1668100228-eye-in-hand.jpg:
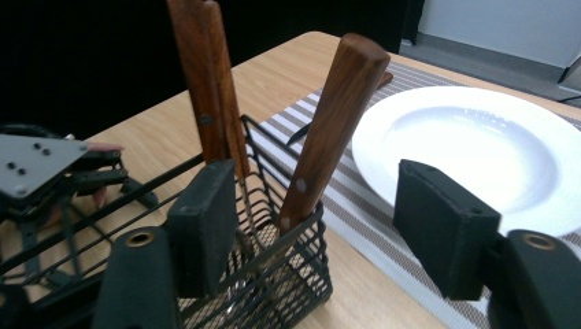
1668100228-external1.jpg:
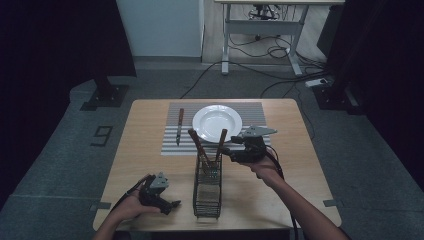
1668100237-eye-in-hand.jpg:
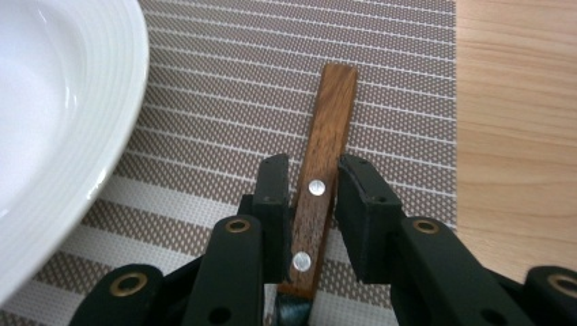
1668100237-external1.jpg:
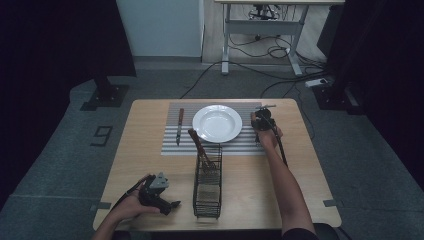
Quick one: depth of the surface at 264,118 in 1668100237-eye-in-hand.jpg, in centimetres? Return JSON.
{"answer_cm": 13.3}
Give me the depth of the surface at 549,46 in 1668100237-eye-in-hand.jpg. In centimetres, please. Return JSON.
{"answer_cm": 15.0}
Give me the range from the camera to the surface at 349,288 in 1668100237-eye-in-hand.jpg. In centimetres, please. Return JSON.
{"answer_cm": 10.1}
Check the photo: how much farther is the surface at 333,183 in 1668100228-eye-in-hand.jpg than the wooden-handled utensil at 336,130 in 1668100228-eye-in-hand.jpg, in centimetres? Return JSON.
{"answer_cm": 20.8}
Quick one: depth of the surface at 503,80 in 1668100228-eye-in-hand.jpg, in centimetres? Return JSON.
{"answer_cm": 143.5}
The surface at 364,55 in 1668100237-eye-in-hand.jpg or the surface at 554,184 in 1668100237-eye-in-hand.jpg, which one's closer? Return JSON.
{"answer": "surface at 554,184 in 1668100237-eye-in-hand.jpg"}
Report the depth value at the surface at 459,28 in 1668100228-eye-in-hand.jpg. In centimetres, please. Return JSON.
{"answer_cm": 157.7}
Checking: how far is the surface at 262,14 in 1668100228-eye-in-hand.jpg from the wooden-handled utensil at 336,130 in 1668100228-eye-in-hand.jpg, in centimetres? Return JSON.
{"answer_cm": 135.9}
